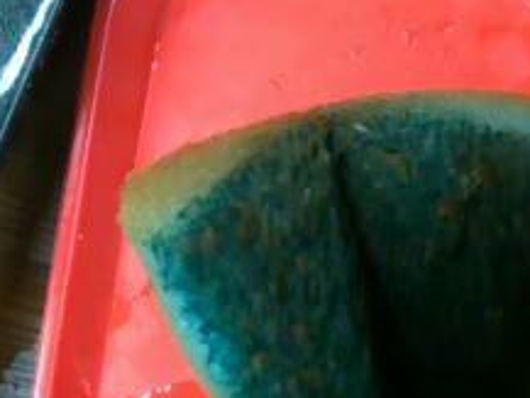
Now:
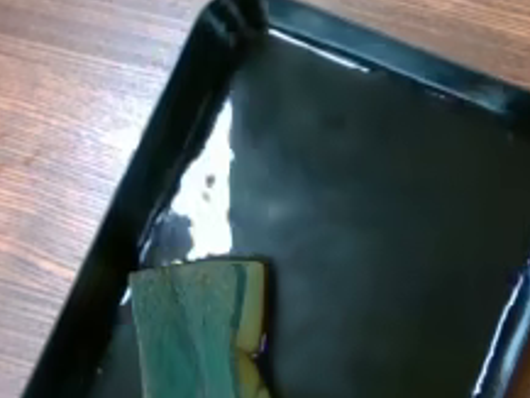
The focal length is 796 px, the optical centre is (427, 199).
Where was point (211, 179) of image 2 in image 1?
out of view
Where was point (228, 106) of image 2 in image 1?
out of view
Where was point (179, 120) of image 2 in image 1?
out of view
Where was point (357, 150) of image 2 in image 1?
out of view
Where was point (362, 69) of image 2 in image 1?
out of view
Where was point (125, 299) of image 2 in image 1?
out of view
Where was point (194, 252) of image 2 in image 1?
out of view
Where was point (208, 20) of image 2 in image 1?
out of view
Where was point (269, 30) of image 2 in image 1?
out of view
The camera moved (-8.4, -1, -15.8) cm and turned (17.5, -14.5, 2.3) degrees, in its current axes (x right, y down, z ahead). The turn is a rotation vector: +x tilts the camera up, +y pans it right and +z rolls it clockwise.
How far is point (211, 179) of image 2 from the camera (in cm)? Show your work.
In image 1: out of view, so can't triangulate
Estimated depth: about 37.8 cm
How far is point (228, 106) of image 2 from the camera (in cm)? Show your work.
In image 1: out of view, so can't triangulate
Estimated depth: about 38.2 cm
